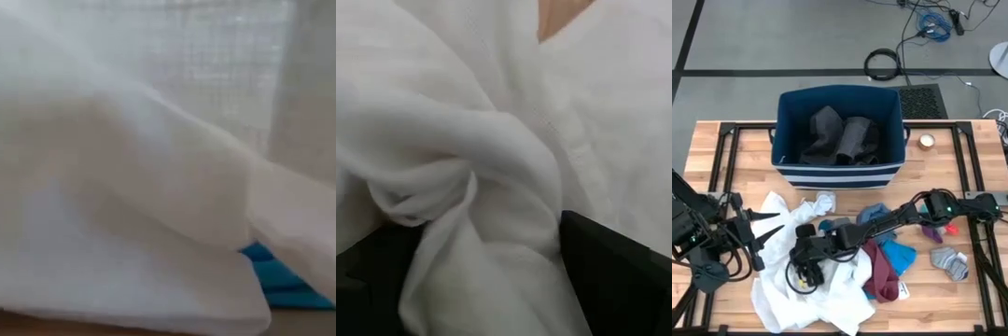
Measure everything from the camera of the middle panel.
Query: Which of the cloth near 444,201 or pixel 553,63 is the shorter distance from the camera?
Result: the cloth near 444,201
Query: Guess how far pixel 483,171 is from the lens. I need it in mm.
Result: 97 mm
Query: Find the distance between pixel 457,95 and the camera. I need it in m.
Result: 0.103 m
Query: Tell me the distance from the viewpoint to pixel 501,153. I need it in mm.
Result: 94 mm
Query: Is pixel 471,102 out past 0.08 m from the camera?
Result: yes
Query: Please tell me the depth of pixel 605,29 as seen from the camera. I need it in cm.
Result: 15.4 cm
